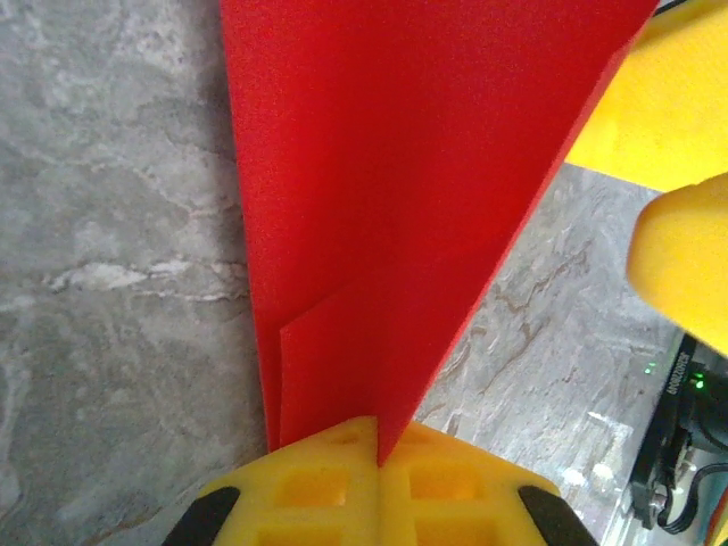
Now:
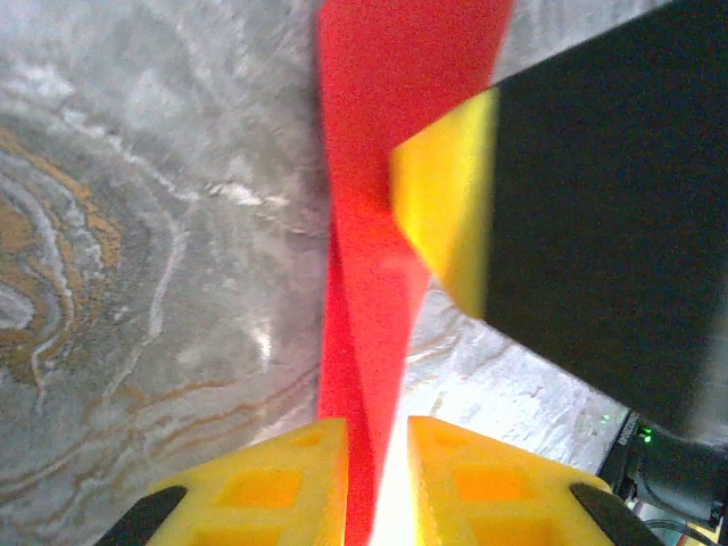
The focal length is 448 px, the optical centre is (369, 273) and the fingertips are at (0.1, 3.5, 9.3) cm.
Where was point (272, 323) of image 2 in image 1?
[200, 423]
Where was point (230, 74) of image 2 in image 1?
[37, 107]
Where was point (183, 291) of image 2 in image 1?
[44, 431]
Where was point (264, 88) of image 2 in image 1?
[107, 115]
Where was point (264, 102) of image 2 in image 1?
[112, 136]
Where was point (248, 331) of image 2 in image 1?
[166, 444]
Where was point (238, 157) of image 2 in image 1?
[88, 225]
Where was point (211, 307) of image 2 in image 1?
[96, 436]
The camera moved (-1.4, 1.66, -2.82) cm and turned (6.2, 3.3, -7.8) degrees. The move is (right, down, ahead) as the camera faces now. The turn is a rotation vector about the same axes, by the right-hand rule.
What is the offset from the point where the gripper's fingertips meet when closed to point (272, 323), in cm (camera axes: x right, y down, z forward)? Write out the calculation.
Same point in image 1: (200, 423)
Lens distortion: small
Without the rotation = (200, 423) rotated by (-6.2, -3.3, 7.8) degrees = (138, 455)
Disparity in x = 138 - 272 = -134 px
Pixels from centre = 138 - 369 = -231 px
Depth = (focal length × move right - pixels from centre × move ahead) / disparity = (448 × (-1.4) - (-231) × (-2.82)) / (-134) = (-627.2 - 651.42) / (-134) = -1278.62 / (-134) = 9.5 cm
Right of the camera = (x - centre x) × depth / focal length = (272 - 369) × 9.5 / 448 = -2.1 cm
Down from the camera = (y - centre y) × depth / focal length = (323 - 273) × 9.5 / 448 = 1.1 cm
From the fingertips = (right, down, depth) - fingertips = (-2.1, 1.1, 9.5) - (0.1, 3.5, 9.3) = (-2.2, -2.4, 0.2) cm
Would closing now pinch that exact spot? no
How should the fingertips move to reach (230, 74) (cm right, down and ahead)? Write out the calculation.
Same point in image 1: (37, 107)
Lens distortion: small
Without the rotation = (37, 107) rotated by (-6.2, -3.3, 7.8) degrees = (33, 109)
Disparity in x = 33 - 230 = -197 px
Pixels from centre = 33 - 369 = -336 px
Depth = (focal length × move right - pixels from centre × move ahead) / disparity = (448 × (-1.4) - (-336) × (-2.82)) / (-197) = (-627.2 - 947.52) / (-197) = -1574.72 / (-197) = 8.0 cm
Right of the camera = (x - centre x) × depth / focal length = (230 - 369) × 8.0 / 448 = -2.5 cm
Down from the camera = (y - centre y) × depth / focal length = (74 - 273) × 8.0 / 448 = -3.6 cm
From the fingertips = (right, down, depth) - fingertips = (-2.5, -3.6, 8.0) - (0.1, 3.5, 9.3) = (-2.6, -7.1, -1.3) cm
Would closing now pinch that exact spot? no
